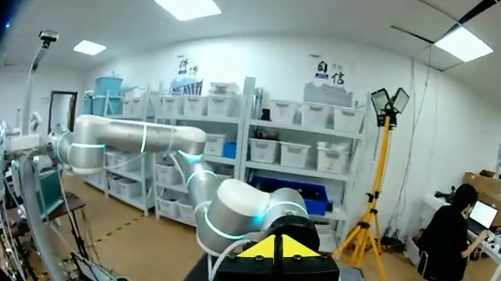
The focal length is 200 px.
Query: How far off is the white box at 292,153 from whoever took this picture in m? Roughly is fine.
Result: 1.9 metres.
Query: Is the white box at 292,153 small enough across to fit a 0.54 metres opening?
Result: Yes.
